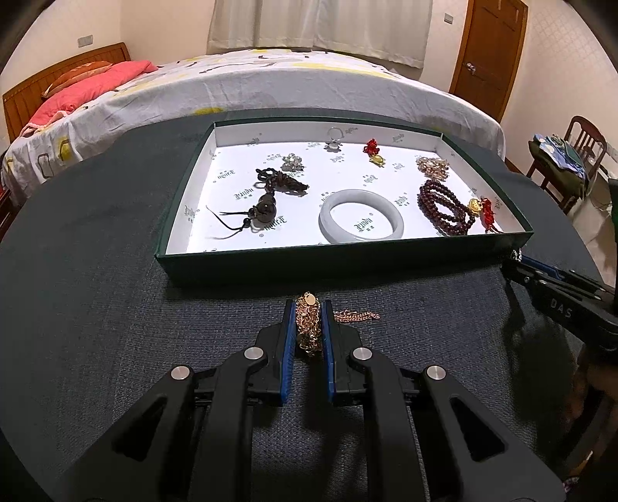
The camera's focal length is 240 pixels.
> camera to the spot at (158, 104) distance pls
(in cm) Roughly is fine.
Depth: 41 cm.
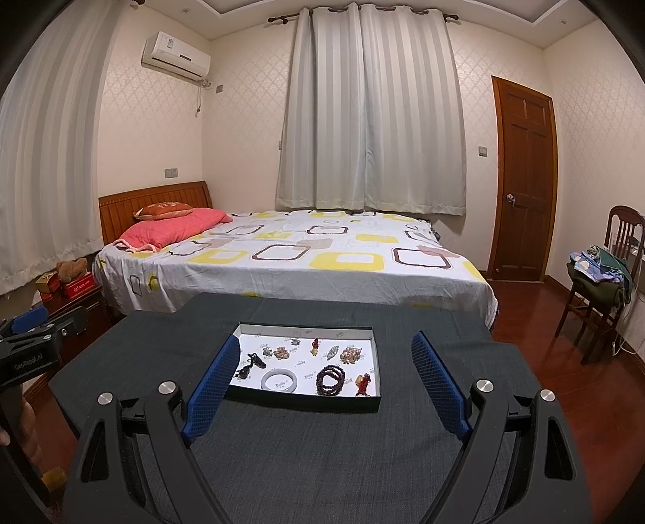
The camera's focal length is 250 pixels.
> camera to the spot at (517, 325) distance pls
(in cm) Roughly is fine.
Depth: 135 cm.
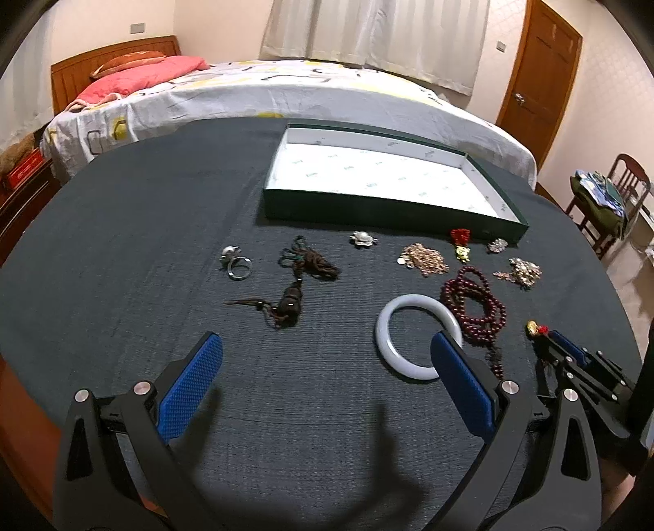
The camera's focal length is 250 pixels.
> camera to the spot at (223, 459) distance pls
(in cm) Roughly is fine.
Depth: 10 cm.
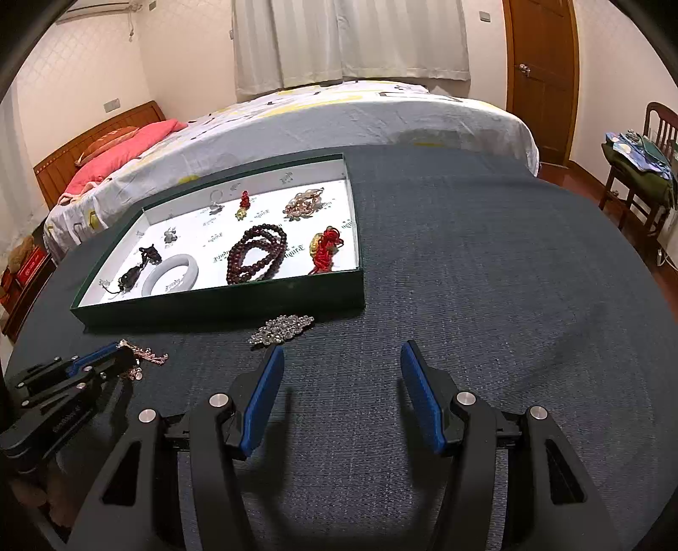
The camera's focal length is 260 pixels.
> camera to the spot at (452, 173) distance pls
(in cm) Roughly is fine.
Depth: 32 cm.
